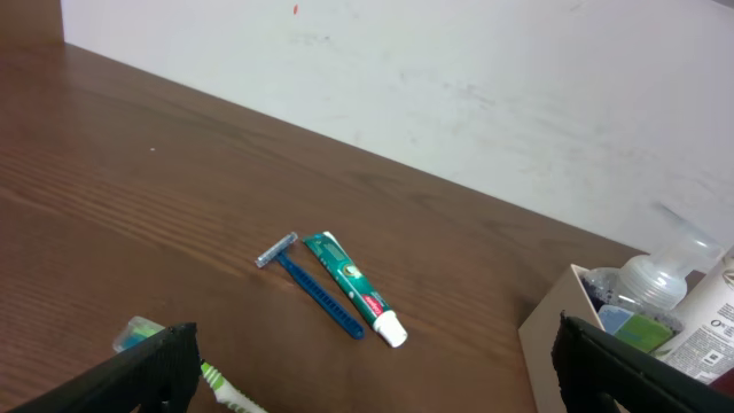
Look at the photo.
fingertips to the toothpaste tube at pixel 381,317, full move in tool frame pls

Right by 0.9 cm, down by 14.3 cm and forward by 16.4 cm.

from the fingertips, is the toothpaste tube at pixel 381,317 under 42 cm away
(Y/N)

Y.

